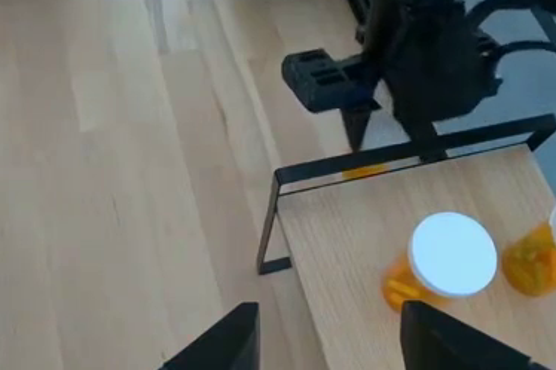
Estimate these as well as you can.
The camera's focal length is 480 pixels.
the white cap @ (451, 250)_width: 46 millimetres
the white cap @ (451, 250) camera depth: 247 millimetres
